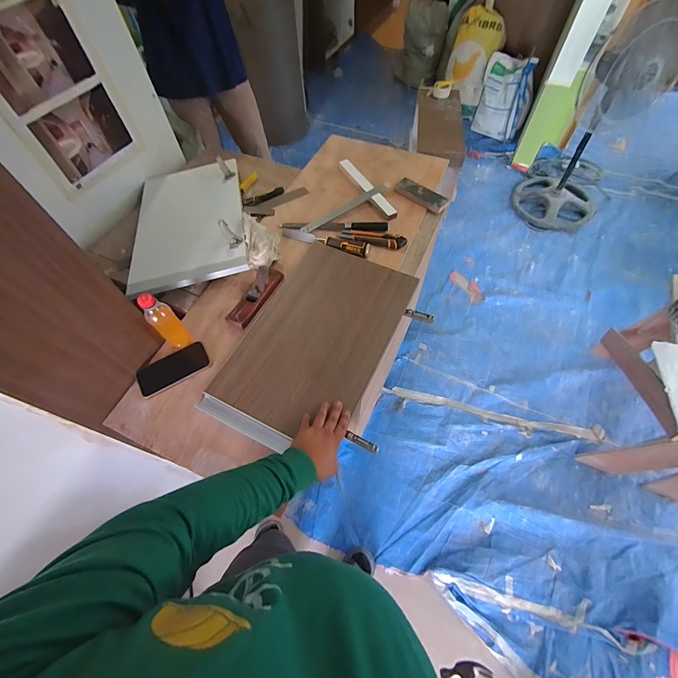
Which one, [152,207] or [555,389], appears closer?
[152,207]

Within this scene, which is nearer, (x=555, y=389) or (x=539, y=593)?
(x=539, y=593)

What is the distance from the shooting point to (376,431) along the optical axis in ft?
4.752

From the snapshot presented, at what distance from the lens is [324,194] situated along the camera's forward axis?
1.093 meters

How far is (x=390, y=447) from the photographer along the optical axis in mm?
1421

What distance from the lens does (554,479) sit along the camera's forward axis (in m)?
1.335

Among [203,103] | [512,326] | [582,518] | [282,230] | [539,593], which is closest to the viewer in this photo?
[282,230]

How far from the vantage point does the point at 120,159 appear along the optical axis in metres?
1.065

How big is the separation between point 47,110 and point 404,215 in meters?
0.986

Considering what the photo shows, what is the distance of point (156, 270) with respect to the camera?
0.947m

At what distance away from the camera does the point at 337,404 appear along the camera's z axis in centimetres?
70.6

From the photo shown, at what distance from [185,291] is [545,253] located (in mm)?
2034

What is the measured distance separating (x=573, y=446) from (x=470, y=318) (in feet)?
2.377

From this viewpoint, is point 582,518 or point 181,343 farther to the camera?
point 582,518

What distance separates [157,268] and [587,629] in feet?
5.760

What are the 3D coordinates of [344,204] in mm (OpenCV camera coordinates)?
(19, -433, 1062)

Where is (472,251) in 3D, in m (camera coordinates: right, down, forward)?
(0.811, -0.528, 2.010)

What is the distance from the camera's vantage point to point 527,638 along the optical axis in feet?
3.567

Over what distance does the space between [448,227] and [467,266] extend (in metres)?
0.328

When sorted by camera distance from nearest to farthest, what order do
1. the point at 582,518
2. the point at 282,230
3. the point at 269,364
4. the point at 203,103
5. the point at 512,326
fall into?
the point at 269,364 → the point at 282,230 → the point at 582,518 → the point at 203,103 → the point at 512,326

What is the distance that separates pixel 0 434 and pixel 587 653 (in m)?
1.683

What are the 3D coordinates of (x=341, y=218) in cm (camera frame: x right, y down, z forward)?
(0.8, -37.2, 102.0)

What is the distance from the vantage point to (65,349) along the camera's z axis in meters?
0.621
